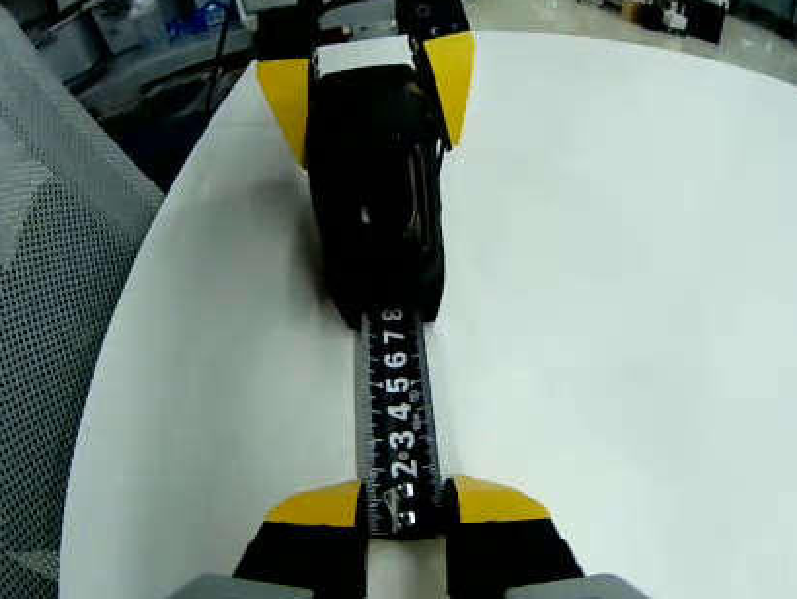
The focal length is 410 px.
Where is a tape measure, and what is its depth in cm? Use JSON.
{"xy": [400, 473], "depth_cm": 11.2}
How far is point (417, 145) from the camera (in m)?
0.127
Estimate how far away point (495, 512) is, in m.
0.084
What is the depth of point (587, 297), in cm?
17.1
